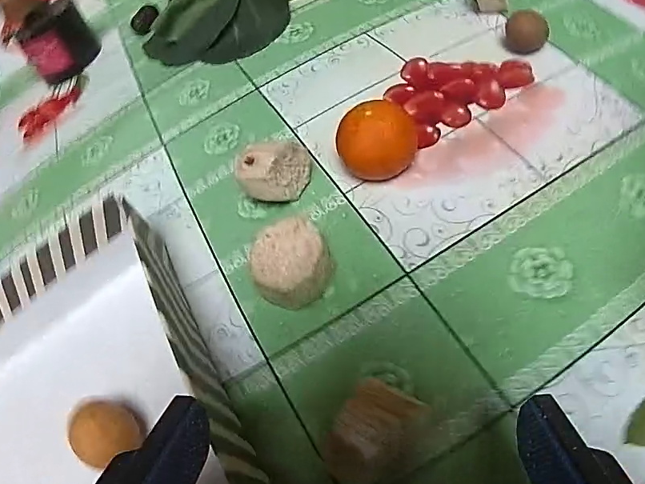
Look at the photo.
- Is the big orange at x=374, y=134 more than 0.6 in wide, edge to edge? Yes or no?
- yes
